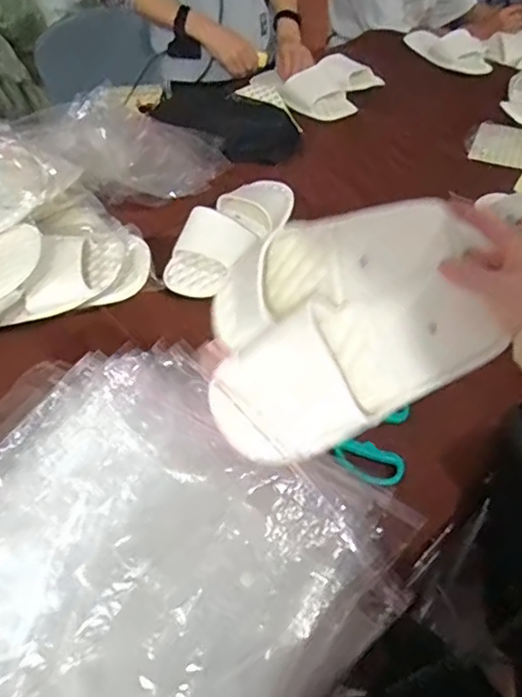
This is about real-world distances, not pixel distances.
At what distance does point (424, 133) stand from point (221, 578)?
3.041 ft

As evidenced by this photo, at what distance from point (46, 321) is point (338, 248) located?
405 millimetres

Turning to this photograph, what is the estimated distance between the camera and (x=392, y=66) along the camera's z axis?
1318mm

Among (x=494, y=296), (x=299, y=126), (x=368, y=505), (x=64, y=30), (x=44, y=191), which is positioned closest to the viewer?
(x=494, y=296)

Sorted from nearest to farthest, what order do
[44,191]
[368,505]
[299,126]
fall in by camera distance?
1. [368,505]
2. [44,191]
3. [299,126]

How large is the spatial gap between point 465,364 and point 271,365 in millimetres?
165

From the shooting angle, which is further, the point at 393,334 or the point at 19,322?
the point at 19,322

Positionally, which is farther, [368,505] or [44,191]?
[44,191]

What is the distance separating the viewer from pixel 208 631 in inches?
19.15

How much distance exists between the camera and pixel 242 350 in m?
0.542

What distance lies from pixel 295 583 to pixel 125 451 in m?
0.199

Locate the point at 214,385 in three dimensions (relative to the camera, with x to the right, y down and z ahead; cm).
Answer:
(-4.4, 3.5, 55.1)

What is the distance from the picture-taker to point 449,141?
109.8 cm

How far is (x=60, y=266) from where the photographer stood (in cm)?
71.9

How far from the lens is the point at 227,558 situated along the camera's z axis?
1.730 ft

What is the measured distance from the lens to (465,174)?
41.59 inches

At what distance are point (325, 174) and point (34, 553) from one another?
81.1 cm

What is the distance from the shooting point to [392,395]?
1.619ft

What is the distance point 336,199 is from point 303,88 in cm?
29.8

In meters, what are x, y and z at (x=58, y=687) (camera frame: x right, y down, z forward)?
(-0.152, 0.255, 0.453)

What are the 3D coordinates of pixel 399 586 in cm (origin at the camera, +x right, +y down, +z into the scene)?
(12.6, 21.7, 53.7)

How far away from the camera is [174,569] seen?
523 mm

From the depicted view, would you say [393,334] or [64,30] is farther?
[64,30]
